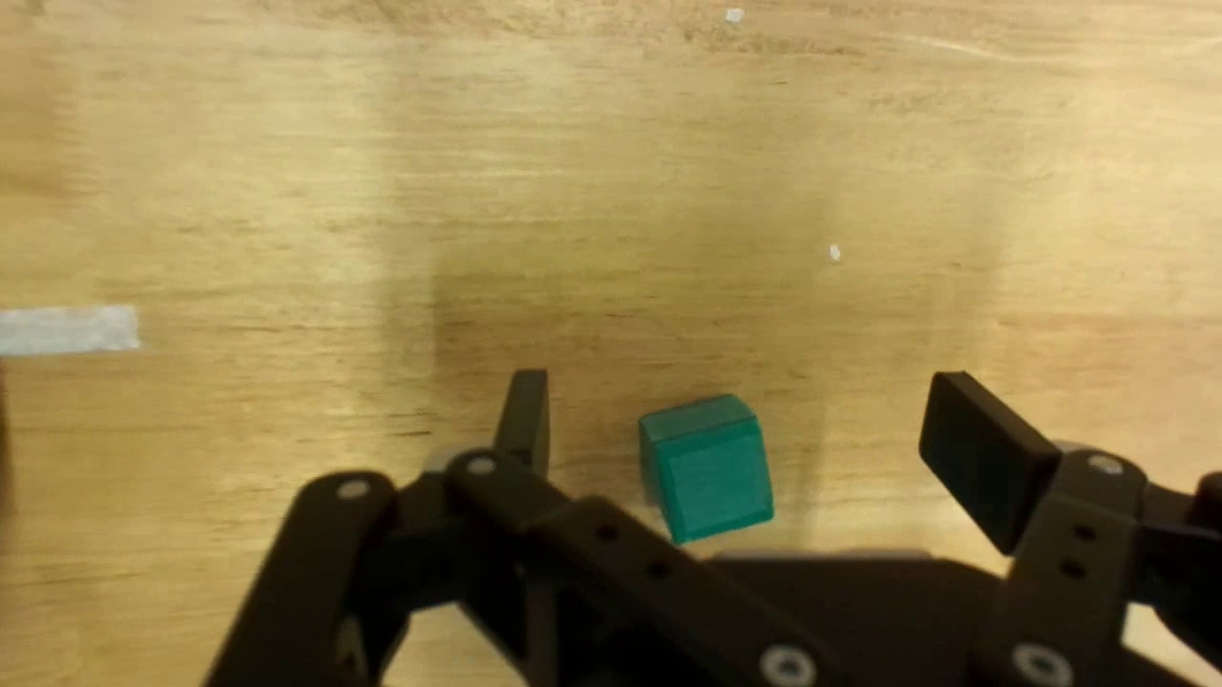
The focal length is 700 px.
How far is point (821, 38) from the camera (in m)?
0.206
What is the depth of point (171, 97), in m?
0.185
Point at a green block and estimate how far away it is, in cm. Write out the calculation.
Location: (706, 480)
Edge pixels: (689, 405), (720, 532)
Size in pixels = √((720 - 689)² + (532 - 405)²) = 131 px
True size ≈ 4.0 cm
Depth = focal length × true size / size in pixels = 700 × 4.0 / 131 = 21.4 cm
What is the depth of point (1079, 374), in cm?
24.9
